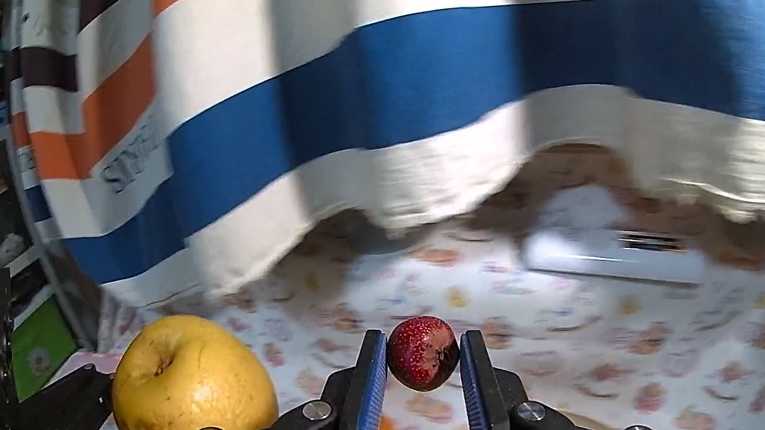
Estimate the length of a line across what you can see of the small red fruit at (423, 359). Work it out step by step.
Actual span ≈ 2.6 cm
Edge pixels: (423, 316), (423, 392)
Span in pixels = 392 − 316 = 76 px
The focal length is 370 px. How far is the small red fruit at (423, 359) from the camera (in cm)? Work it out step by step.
Depth = focal length × actual span / span in pixels = 370 × 2.6 / 76 = 12.7 cm
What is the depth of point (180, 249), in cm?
28.3
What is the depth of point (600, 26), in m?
0.198
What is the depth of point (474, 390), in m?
0.088
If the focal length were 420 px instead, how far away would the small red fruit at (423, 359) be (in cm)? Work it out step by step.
Depth = focal length × actual span / span in pixels = 420 × 2.6 / 76 = 14.4 cm
